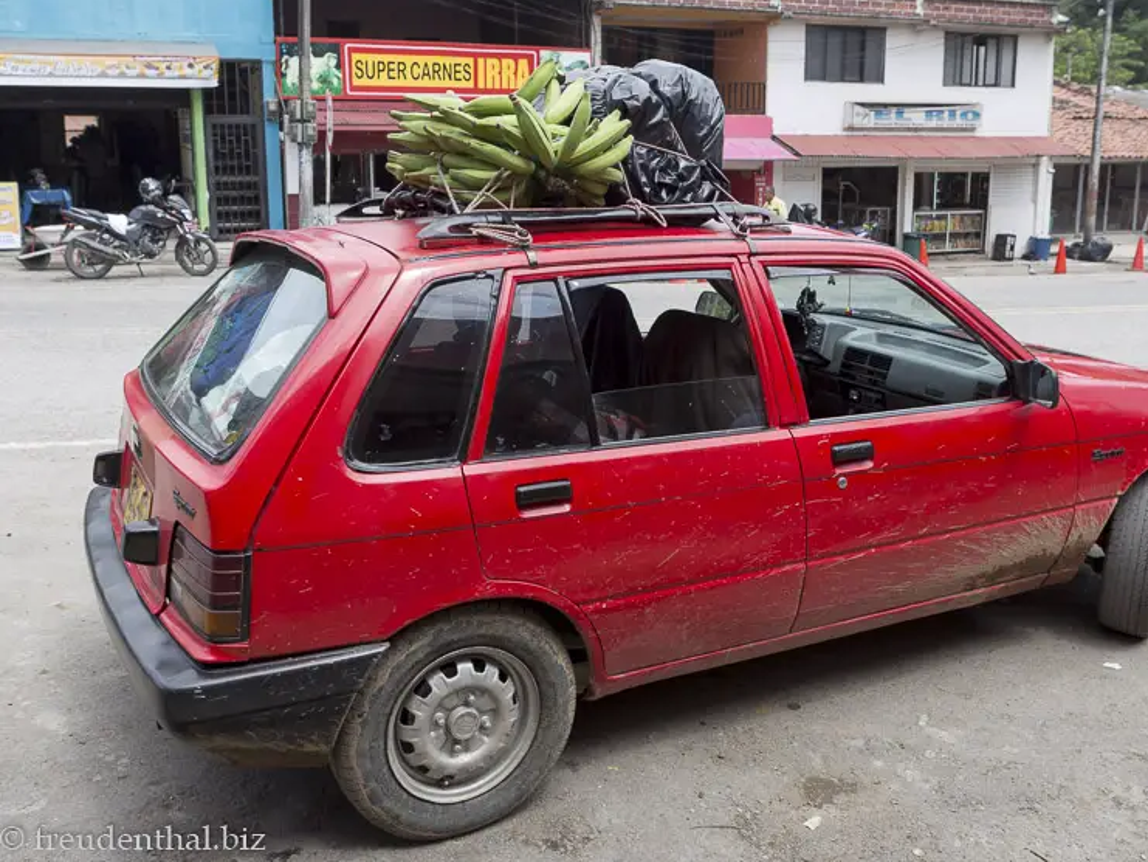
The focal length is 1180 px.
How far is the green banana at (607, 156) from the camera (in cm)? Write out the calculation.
Edge pixels: (574, 175), (632, 139)
Real span ≈ 20.9 cm
Span in pixels = √((632 - 574)² + (175 - 139)²) = 68 px
Distance = focal length · real span / span in pixels = 1180 · 20.9 / 68 = 362.7 cm
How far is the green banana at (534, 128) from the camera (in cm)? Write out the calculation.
Edge pixels: (514, 95), (554, 168)
Real span ≈ 25.0 cm
Span in pixels = √((554 - 514)² + (168 - 95)²) = 83 px
Distance = focal length · real span / span in pixels = 1180 · 25.0 / 83 = 355.4 cm
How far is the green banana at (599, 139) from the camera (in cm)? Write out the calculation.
Edge pixels: (569, 165), (627, 120)
Real span ≈ 22.7 cm
Span in pixels = √((627 - 569)² + (165 - 120)²) = 73 px
Distance = focal length · real span / span in pixels = 1180 · 22.7 / 73 = 366.9 cm
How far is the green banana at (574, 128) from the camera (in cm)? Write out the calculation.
Edge pixels: (588, 94), (560, 164)
Real span ≈ 22.7 cm
Span in pixels = √((588 - 560)² + (164 - 94)²) = 75 px
Distance = focal length · real span / span in pixels = 1180 · 22.7 / 75 = 357.1 cm
